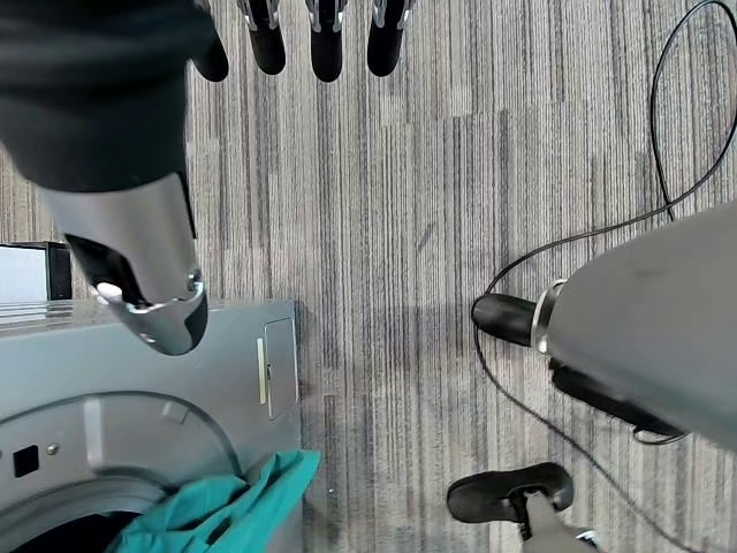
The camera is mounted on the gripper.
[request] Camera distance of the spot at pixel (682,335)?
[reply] 5.2 in
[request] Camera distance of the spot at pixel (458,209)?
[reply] 23.6 in
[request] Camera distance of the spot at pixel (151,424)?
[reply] 11.9 in
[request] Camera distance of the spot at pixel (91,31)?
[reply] 1.5 in
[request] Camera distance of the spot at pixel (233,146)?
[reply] 27.6 in
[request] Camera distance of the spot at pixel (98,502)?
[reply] 10.2 in
